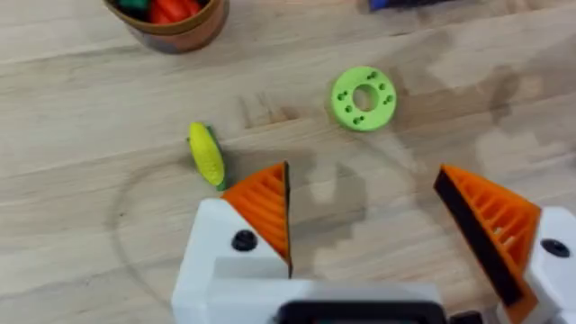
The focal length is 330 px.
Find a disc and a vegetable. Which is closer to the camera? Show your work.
Disc: at (362, 97), depth ≈ 45.9 cm
Vegetable: at (206, 155), depth ≈ 40.0 cm
Depths: 40.0 < 45.9
Closer: vegetable
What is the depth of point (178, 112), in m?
0.429
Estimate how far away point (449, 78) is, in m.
0.482
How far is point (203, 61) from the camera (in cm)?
43.8
